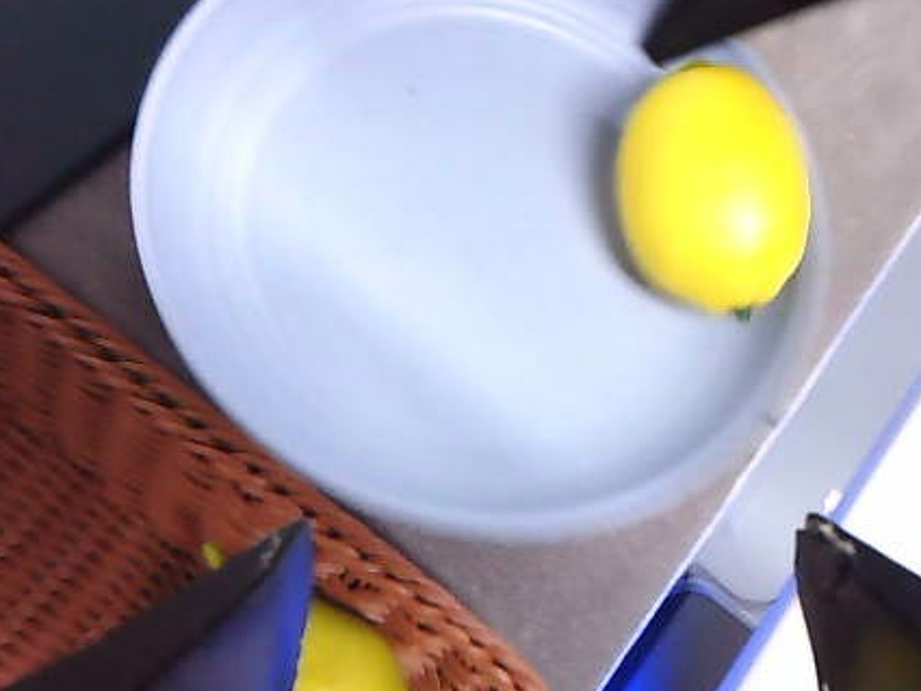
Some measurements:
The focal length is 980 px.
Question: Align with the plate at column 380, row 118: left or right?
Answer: left

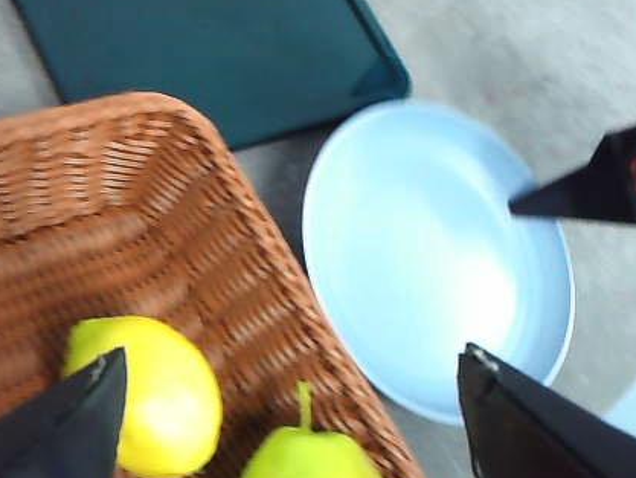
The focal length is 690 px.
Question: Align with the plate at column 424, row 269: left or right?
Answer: right

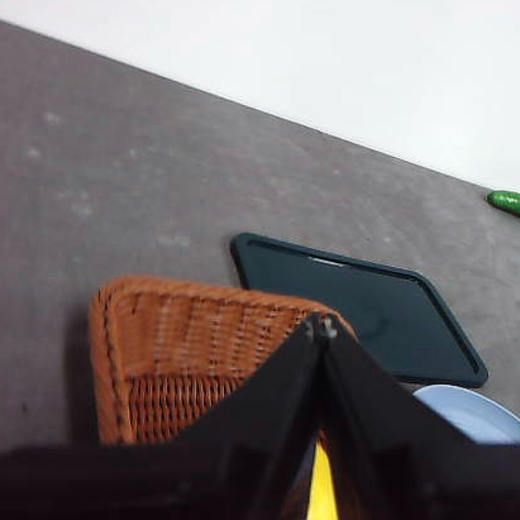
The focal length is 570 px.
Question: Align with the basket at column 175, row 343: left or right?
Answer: left

